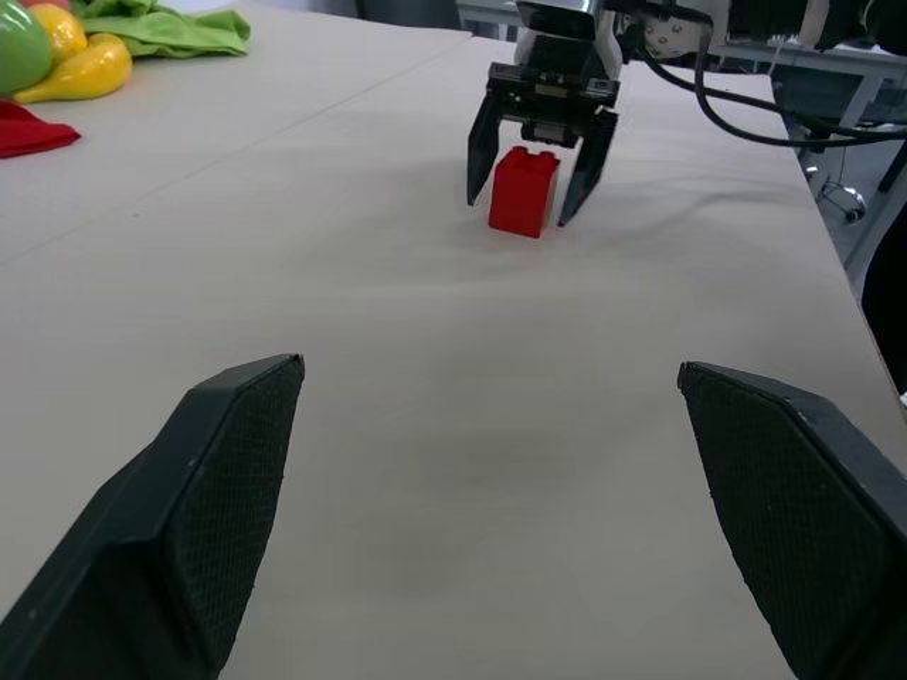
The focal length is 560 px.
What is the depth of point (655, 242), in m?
0.324
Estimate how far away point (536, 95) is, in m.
0.321
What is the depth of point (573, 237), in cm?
32.1
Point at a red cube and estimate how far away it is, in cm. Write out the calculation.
Pixel: (522, 193)
Edges: (514, 235), (529, 152)
Apparent span = √((529 - 514)² + (235 - 152)²) = 84 px
Actual span ≈ 4.8 cm
Depth = focal length · actual span / apparent span = 560 · 4.8 / 84 = 32.0 cm
